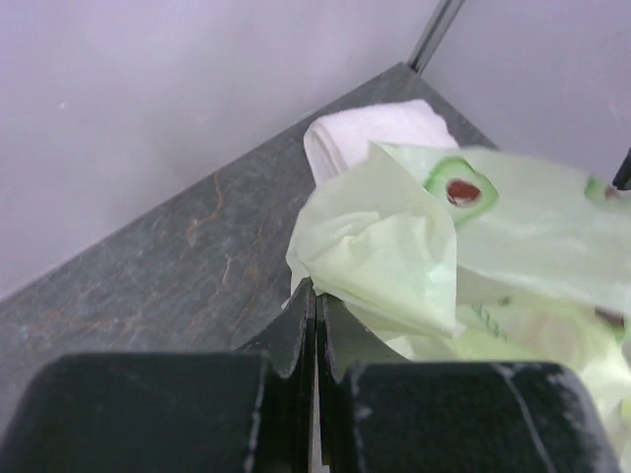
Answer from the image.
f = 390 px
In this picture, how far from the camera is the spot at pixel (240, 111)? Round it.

18 in

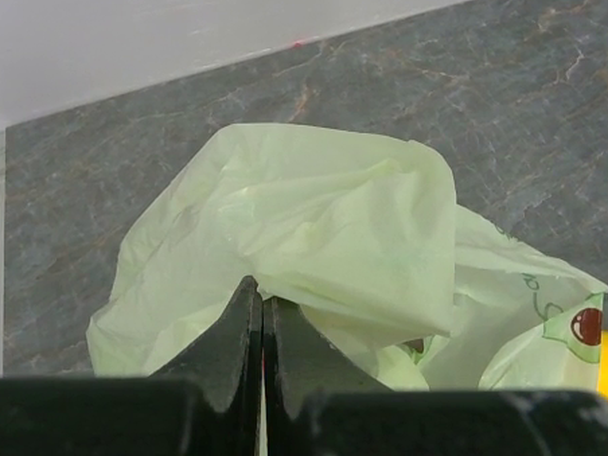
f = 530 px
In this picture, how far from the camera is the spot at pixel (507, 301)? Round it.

13 in

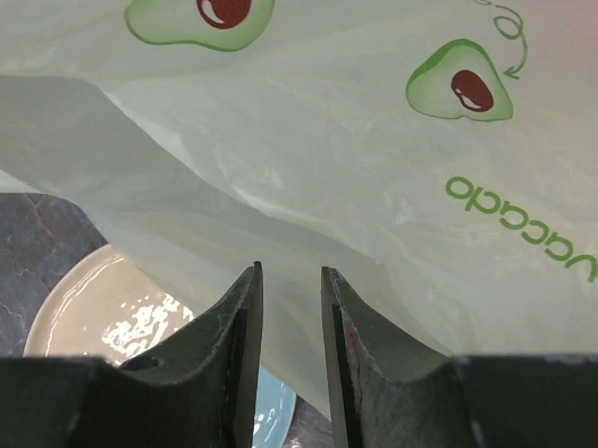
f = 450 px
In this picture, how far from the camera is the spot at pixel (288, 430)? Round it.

12 in

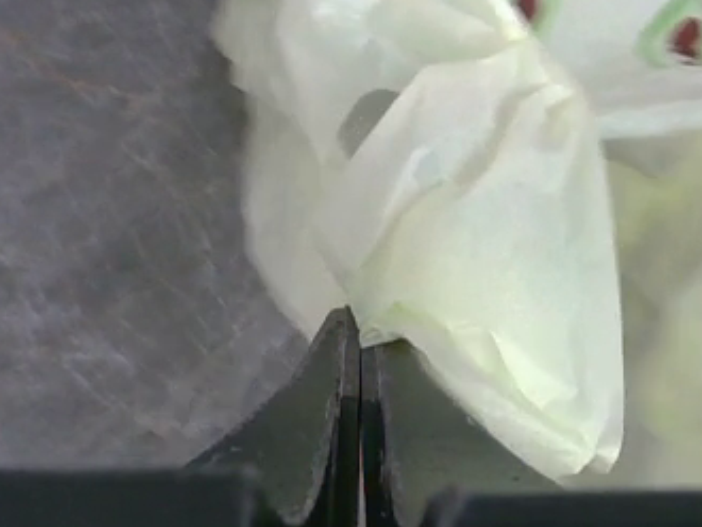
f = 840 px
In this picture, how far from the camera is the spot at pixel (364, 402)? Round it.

4 in

